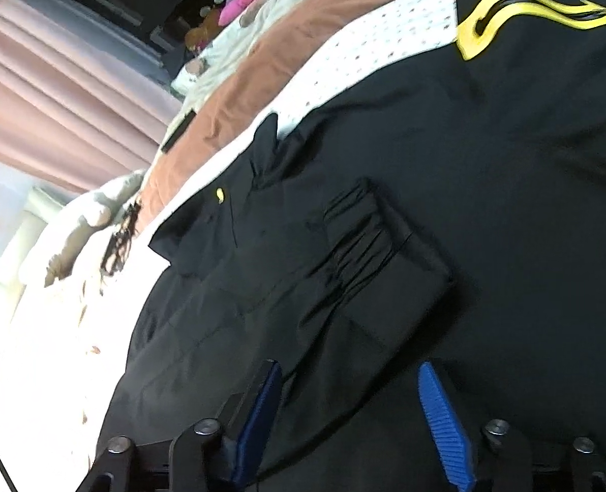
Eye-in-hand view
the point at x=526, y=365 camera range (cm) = 8
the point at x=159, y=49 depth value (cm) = 174
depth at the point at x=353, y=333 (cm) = 14
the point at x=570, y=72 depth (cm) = 10
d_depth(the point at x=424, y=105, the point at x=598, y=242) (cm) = 11
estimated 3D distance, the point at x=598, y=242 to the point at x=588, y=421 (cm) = 6
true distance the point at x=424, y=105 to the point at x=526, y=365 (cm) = 17
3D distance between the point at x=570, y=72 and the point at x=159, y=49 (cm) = 241
